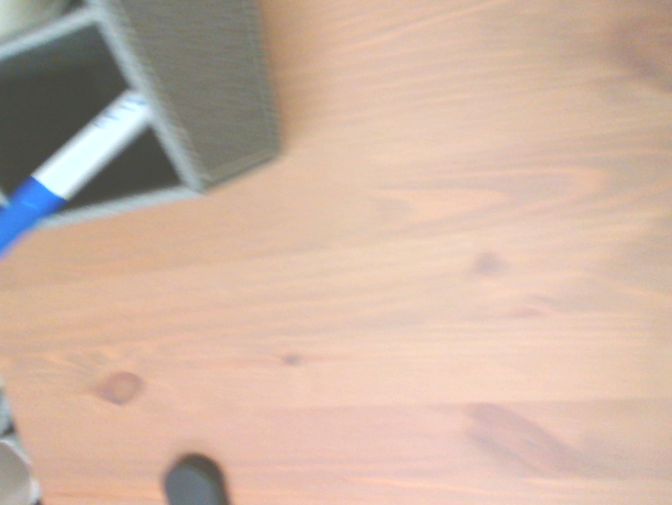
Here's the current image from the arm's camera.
1. Calculate the distance from the spot at (539, 160) to the wall at (189, 81).
about 0.140 m
2. Calculate the distance from the spot at (294, 75) to the spot at (357, 376).
about 0.150 m
3. Calculate the distance from the spot at (623, 110) to the spot at (317, 13).
about 0.126 m
4. Calculate the distance from the spot at (498, 85) to the spot at (244, 398).
about 0.209 m
5. what depth is the wall at (189, 81) at
about 0.233 m
6. Estimate how far from the lens the spot at (498, 85) is.
about 0.265 m
7. Estimate the camera's range to the spot at (539, 160).
about 0.271 m
8. farther from camera: the spot at (244, 398) or the spot at (317, 13)?
the spot at (244, 398)
